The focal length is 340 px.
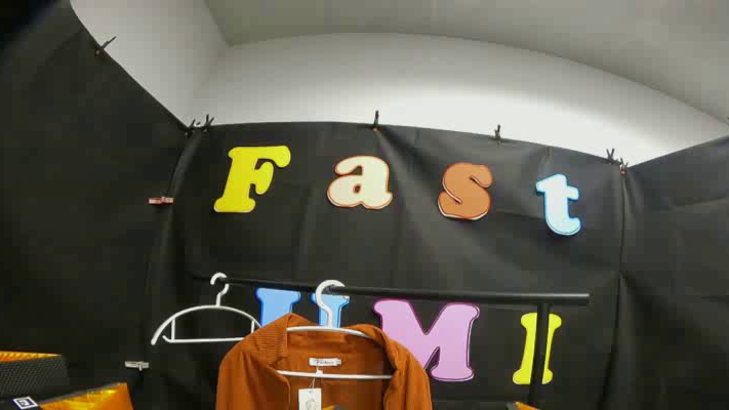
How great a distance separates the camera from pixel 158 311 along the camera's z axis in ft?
3.304

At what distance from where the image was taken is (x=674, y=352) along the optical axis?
1.889 ft

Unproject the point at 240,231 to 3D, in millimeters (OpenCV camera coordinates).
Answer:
(-469, 92, 1171)

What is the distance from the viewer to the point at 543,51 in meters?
1.929

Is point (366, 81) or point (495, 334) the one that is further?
point (366, 81)

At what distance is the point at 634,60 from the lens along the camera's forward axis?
1588mm

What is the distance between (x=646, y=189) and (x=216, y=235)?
1.702 meters

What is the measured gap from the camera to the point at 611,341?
2.701 feet

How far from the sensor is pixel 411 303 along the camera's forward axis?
1012mm

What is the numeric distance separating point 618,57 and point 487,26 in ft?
3.304

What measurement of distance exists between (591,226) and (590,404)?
30.73 inches

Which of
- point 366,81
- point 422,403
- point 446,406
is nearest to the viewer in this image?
point 422,403

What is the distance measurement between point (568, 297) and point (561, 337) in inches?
30.54

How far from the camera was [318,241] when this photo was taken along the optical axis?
1138 millimetres

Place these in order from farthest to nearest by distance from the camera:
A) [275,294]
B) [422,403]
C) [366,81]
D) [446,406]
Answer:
[366,81]
[275,294]
[446,406]
[422,403]

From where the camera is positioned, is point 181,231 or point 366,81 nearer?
point 181,231

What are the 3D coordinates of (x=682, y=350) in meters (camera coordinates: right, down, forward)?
(0.976, 0.463, 0.550)

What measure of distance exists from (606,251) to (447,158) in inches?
29.26

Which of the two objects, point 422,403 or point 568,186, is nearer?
point 422,403

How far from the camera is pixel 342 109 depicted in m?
1.805

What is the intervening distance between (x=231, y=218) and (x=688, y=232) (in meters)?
1.666

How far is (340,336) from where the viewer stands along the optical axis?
0.554 metres

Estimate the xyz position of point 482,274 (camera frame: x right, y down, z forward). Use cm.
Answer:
(39.7, 26.1, 103.2)
